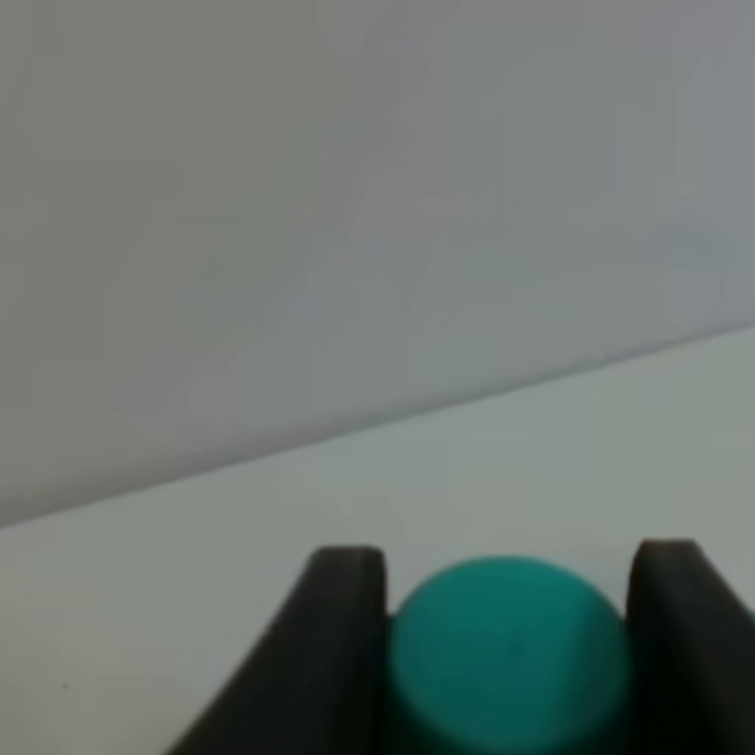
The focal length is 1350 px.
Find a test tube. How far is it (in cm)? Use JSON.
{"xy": [505, 709], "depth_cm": 10.2}
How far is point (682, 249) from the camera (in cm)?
43.7
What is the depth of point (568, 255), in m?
0.417
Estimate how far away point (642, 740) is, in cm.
11.1
